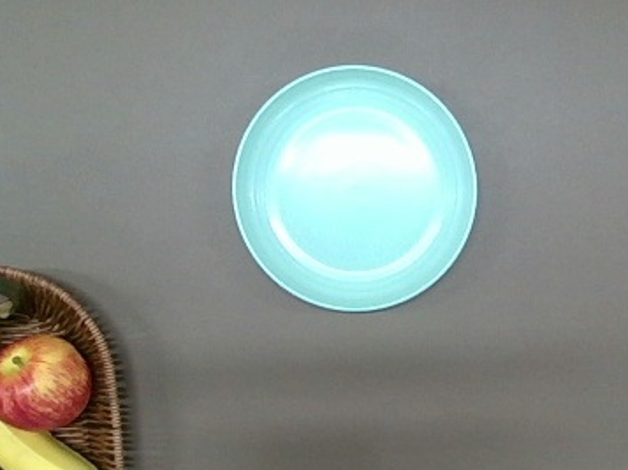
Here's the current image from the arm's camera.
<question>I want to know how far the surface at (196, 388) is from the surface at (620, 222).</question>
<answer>Roughly 0.392 m</answer>
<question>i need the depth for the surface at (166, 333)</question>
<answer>Roughly 0.600 m</answer>
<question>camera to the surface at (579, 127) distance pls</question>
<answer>Roughly 0.562 m</answer>
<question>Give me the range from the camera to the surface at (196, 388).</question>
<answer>Roughly 0.598 m</answer>
